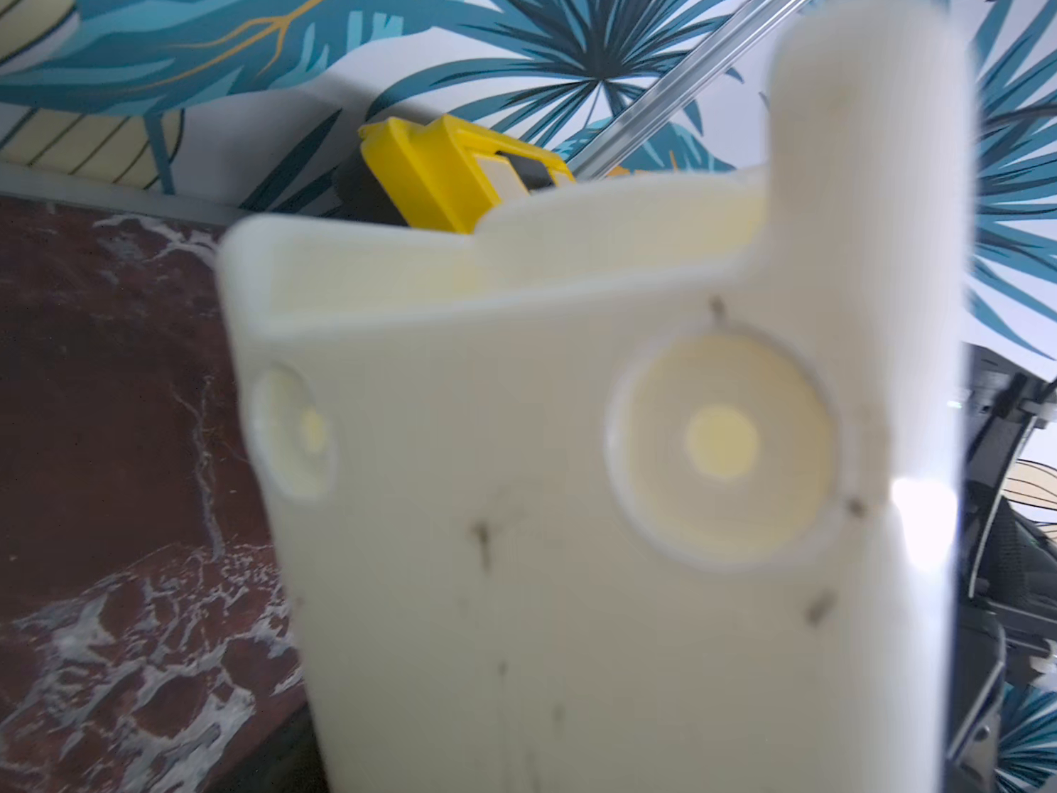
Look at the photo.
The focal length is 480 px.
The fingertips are 0.220 m off the table.
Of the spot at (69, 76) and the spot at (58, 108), the spot at (58, 108) is lower.
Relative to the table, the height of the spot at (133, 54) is 0.070 m.
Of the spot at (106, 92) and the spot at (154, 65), the spot at (154, 65) is higher.
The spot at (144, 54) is 0.072 m above the table.
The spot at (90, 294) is 0.000 m above the table.
